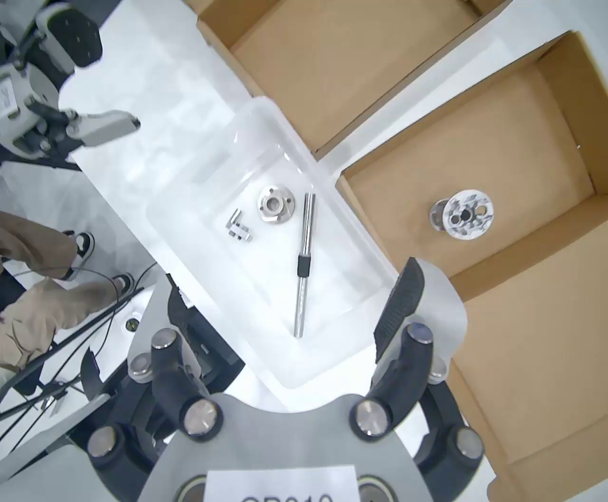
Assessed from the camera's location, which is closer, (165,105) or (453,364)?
(453,364)

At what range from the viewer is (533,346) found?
252 mm

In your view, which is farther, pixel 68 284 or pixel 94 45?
pixel 68 284

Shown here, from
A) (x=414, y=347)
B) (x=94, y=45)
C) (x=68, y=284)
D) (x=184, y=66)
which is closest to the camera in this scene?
(x=414, y=347)

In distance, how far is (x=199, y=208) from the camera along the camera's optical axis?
0.357 metres

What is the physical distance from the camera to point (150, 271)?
3.436ft

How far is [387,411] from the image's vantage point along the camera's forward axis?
0.061m

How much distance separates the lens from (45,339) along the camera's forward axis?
0.627 meters

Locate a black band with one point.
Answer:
(304, 267)

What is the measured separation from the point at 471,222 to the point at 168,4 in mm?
535

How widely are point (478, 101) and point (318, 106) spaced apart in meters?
0.218

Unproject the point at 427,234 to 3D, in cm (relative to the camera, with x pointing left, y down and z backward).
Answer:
(-19.0, -1.9, -32.6)

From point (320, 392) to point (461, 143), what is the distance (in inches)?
17.68

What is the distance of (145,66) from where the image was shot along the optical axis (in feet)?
1.102

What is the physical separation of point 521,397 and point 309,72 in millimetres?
495

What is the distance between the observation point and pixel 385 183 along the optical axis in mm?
321

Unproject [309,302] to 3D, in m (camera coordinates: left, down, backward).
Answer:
(-0.021, 0.089, -0.369)

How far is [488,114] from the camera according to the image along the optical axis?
0.287m
